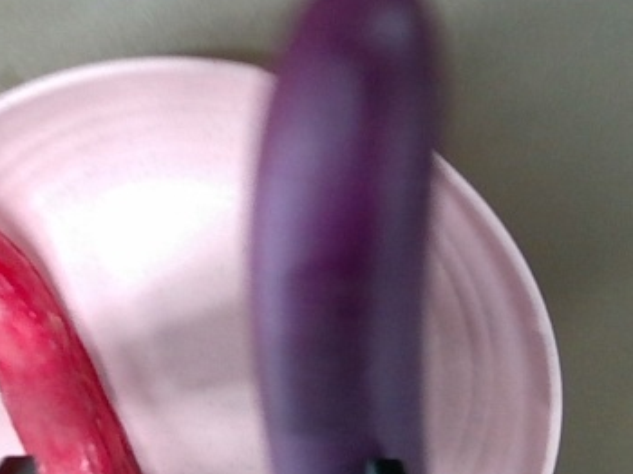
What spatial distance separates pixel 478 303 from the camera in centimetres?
18.7

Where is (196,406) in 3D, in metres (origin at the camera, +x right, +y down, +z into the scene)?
(-0.036, 0.050, 0.207)

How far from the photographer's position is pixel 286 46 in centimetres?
17.4

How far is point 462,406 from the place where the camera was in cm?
20.1

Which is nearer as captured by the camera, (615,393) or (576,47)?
(576,47)

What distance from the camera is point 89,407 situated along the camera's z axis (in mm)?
195

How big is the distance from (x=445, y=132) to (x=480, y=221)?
0.028m

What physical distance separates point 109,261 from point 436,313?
91 millimetres

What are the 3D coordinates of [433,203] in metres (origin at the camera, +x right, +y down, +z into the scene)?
(0.028, -0.008, 0.176)

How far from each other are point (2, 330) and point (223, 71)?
0.298ft

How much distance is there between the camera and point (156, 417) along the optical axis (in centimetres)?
20.8

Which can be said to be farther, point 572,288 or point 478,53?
point 572,288

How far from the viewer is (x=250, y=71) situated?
160 millimetres

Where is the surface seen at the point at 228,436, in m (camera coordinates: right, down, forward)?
(-0.026, 0.060, 0.210)

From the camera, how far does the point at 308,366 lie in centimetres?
17.2

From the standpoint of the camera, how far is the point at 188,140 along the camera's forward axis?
177 mm

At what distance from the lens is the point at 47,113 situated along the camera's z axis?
169 mm

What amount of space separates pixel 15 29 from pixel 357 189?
3.97 inches

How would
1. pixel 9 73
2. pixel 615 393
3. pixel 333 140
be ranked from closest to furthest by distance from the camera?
pixel 333 140 < pixel 9 73 < pixel 615 393

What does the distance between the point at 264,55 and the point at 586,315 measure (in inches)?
4.52

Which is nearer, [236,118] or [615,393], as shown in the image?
[236,118]

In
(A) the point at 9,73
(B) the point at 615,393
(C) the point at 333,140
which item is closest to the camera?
(C) the point at 333,140

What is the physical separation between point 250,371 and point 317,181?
68 mm
